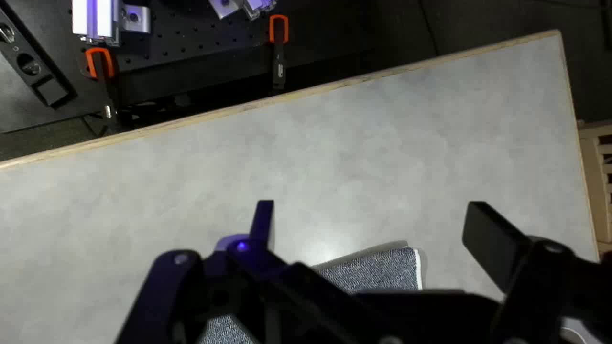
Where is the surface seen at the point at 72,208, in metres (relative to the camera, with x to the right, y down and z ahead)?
(-0.319, 0.047, 0.476)

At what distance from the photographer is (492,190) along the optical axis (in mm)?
651

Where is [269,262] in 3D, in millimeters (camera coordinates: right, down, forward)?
(-12, 27, 106)

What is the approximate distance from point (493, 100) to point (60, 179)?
27.64 inches

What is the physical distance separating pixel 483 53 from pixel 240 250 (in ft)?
2.15

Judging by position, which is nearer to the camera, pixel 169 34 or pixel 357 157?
pixel 169 34

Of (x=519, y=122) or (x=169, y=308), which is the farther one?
(x=519, y=122)

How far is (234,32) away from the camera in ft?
1.68

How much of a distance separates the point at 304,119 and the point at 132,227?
0.30 m

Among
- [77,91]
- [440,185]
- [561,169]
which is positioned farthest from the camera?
[561,169]

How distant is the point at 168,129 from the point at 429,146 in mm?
423

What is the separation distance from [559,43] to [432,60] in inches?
11.32

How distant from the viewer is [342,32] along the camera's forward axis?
0.55m

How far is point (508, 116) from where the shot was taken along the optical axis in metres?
0.65

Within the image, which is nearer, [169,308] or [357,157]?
[169,308]

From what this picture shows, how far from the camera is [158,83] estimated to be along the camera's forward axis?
1.634 feet

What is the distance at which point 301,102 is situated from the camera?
1.789ft

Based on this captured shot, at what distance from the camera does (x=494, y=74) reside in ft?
2.08

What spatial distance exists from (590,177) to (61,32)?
3.438 ft

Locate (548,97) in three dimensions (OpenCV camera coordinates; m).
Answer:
(0.461, -0.147, 0.675)

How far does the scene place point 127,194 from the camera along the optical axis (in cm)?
49.2

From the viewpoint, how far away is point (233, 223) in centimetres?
53.0

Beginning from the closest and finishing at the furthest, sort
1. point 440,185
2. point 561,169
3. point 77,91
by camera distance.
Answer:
point 77,91, point 440,185, point 561,169
